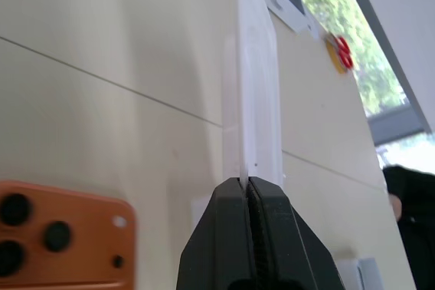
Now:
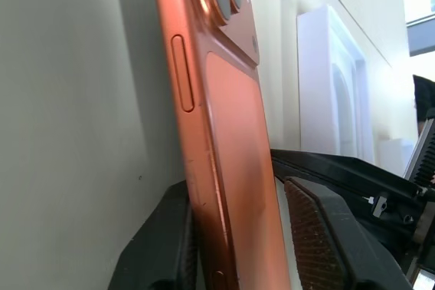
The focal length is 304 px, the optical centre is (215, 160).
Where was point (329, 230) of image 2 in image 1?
on the gripper
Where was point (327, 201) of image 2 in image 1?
on the gripper
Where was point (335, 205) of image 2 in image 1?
on the gripper
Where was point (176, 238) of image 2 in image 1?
on the gripper
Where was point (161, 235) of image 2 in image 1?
on the gripper
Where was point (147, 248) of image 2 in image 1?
on the gripper
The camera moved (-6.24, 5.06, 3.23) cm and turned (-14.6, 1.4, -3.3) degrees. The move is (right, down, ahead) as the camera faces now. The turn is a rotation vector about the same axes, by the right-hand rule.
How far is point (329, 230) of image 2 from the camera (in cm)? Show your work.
Same point in image 1: it moves with the camera, so can't triangulate
Depth ≈ 6.5 cm
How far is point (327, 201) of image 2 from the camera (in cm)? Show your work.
Same point in image 1: it moves with the camera, so can't triangulate
Depth ≈ 7.3 cm
